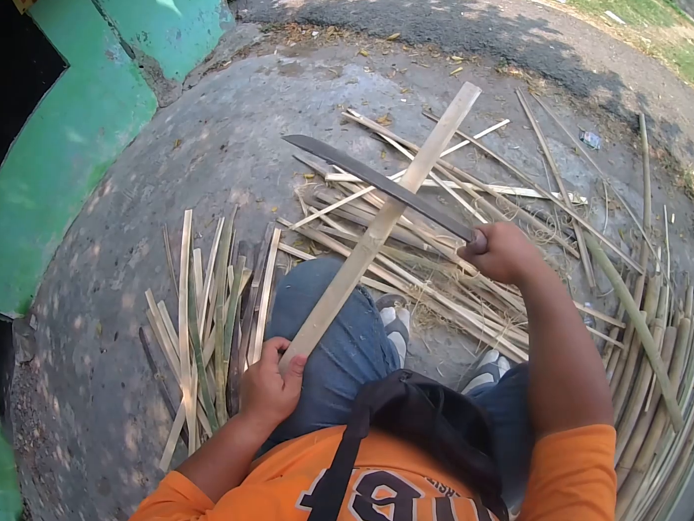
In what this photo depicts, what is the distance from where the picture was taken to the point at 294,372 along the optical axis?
1.274ft

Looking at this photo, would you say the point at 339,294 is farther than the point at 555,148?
No

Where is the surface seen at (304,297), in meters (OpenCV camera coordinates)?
(-0.060, 0.052, 0.428)

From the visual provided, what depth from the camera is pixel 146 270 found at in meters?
0.953

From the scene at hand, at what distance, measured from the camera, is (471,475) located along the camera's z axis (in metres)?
0.268

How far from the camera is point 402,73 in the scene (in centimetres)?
120.2

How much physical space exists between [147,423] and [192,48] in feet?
6.664

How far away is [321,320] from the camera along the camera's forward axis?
40.6 centimetres

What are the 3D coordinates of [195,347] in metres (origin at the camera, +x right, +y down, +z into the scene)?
(-0.438, 0.247, 0.775)

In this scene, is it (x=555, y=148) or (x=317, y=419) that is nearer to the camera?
(x=317, y=419)

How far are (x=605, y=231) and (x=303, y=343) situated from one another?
3.452 ft

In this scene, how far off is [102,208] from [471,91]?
153.0cm

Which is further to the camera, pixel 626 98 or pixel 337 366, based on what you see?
pixel 626 98

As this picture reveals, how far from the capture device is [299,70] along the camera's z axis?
4.351ft

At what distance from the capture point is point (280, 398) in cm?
36.6

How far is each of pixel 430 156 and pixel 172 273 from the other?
2.923 ft

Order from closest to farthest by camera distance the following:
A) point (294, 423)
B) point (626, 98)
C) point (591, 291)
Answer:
point (294, 423) < point (591, 291) < point (626, 98)

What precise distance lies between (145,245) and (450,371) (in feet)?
3.745

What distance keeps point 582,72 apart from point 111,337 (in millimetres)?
2391

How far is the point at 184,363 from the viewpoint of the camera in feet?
2.475

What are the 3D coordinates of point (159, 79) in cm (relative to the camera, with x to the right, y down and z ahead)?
(-108.6, -102.8, 126.7)

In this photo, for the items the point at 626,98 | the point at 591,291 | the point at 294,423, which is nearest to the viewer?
the point at 294,423

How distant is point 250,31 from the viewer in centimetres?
154.2
